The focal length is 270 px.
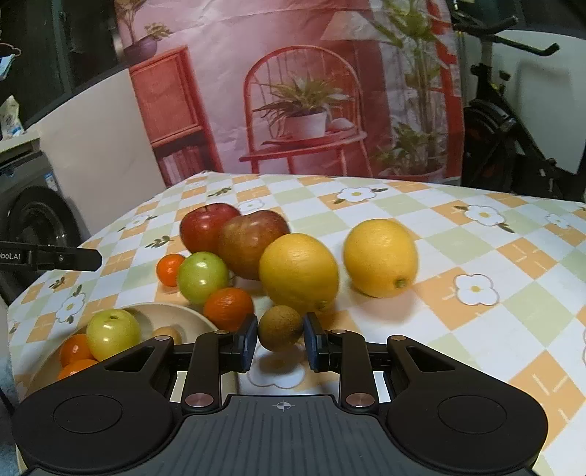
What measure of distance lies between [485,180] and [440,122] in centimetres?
35.8

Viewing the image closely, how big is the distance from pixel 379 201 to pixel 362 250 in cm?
19.3

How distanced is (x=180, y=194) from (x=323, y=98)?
600 mm

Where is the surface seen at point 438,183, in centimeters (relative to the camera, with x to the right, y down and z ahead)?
(70.1, -32.4, 104.0)

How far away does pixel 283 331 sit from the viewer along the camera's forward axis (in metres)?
0.137

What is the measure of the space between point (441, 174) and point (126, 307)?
123.9 centimetres

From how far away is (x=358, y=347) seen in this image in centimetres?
8.8

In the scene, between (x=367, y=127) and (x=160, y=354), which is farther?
(x=367, y=127)

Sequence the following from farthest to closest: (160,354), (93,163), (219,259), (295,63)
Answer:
(93,163)
(295,63)
(219,259)
(160,354)

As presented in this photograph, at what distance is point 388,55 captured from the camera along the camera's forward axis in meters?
0.740

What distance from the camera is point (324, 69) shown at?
0.755 meters

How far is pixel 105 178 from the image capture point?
107.0 cm

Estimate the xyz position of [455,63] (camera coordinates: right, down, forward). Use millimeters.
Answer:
(730, -803, 748)

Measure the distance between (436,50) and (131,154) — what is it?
138.0 centimetres

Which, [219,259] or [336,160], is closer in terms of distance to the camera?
[219,259]

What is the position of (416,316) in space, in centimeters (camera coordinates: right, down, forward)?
(9.8, 4.4, 17.6)

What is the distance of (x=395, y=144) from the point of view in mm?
933

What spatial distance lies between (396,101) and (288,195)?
770mm

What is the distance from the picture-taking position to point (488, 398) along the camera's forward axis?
0.046m

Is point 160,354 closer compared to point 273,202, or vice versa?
point 160,354

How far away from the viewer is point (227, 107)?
0.779 m

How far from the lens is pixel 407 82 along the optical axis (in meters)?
0.802

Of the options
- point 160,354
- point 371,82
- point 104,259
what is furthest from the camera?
point 371,82
